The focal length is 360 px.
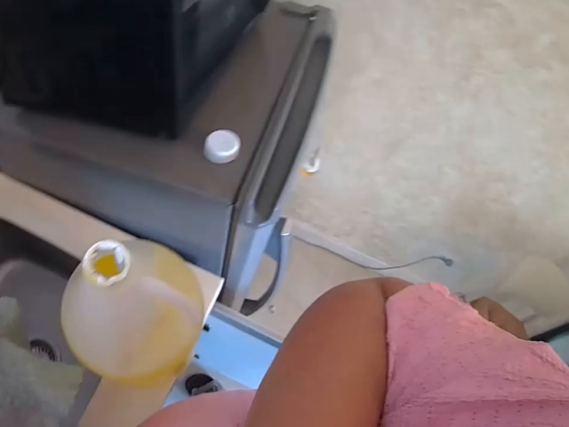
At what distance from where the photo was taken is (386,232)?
1.391 m

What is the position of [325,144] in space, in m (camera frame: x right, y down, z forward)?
(0.139, -0.223, 1.161)

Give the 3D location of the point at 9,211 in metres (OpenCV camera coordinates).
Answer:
(-0.446, -0.010, 0.471)

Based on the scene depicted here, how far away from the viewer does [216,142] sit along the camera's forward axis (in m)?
0.420

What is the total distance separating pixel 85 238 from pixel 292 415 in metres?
0.479

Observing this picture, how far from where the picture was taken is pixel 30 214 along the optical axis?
1.575 feet

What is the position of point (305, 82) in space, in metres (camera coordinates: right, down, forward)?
(0.042, -0.212, 0.567)

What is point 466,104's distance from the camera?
0.842 m

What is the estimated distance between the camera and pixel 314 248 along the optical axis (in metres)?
1.555

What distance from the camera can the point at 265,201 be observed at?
0.438 meters

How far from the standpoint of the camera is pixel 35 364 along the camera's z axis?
261 millimetres

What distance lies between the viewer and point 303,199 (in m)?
1.460

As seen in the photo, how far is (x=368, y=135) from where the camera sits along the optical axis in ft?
3.520
